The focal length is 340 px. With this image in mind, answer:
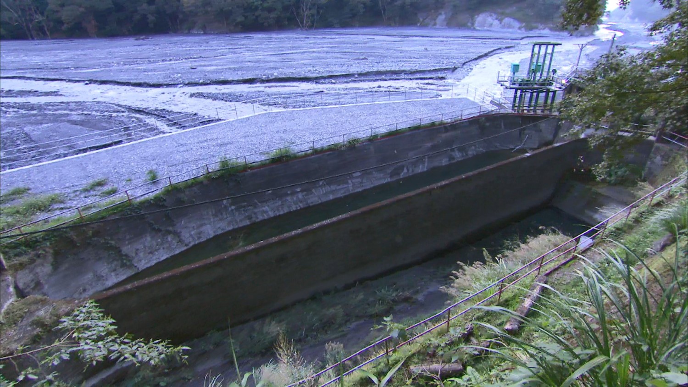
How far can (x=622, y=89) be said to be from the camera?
27.3 ft

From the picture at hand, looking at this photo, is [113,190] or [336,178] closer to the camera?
[113,190]

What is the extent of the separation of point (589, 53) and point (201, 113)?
46957 mm

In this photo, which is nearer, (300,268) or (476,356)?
(476,356)

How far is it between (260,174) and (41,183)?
29.6 ft

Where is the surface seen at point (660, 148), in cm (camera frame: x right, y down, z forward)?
(1312, -185, 1425)

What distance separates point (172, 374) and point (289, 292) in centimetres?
399

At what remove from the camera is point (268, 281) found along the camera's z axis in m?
11.0

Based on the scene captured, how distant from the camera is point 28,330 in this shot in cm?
766

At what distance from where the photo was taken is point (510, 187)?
15852mm

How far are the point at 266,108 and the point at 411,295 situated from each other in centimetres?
1753

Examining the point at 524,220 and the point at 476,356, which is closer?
the point at 476,356

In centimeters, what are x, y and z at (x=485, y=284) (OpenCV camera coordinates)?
(278, 177, 673)

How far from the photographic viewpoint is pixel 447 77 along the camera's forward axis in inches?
1297

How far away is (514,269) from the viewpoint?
7520mm

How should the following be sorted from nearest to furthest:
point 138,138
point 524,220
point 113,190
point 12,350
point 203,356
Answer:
point 12,350
point 203,356
point 113,190
point 524,220
point 138,138

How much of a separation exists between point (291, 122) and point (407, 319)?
14.8 meters

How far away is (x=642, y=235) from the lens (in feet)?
21.5

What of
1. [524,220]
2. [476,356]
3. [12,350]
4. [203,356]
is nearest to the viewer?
[476,356]

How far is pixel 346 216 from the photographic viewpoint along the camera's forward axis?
1191 centimetres

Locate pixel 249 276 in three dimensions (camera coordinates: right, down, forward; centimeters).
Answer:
(-292, 257, 1060)

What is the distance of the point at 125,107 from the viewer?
25.7 meters

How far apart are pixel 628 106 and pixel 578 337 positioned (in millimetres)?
8216
